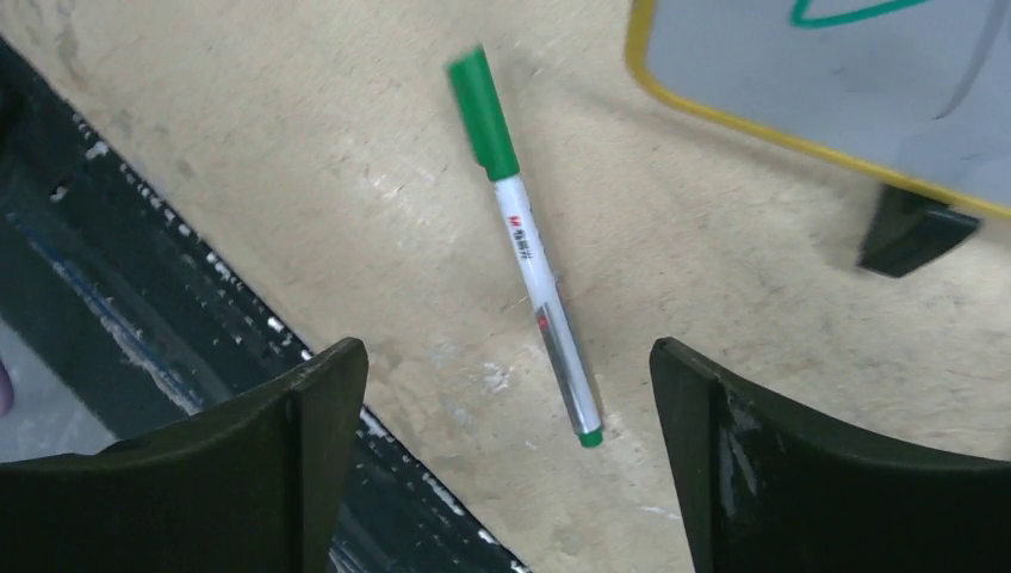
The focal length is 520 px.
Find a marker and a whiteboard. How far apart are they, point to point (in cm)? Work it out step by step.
Marker: at (469, 71), depth ≈ 16.6 cm
Whiteboard: at (861, 80), depth ≈ 11.1 cm
Offset across the image ≈ 9.3 cm
Depth offset = 16.6 - 11.1 = 5.5 cm
Straight-line distance = √(offset across the image² + depth offset²) = √(9.3² + 5.5²) = 10.8 cm
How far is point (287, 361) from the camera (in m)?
0.22
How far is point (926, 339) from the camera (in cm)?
16.5
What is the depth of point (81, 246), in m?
0.23
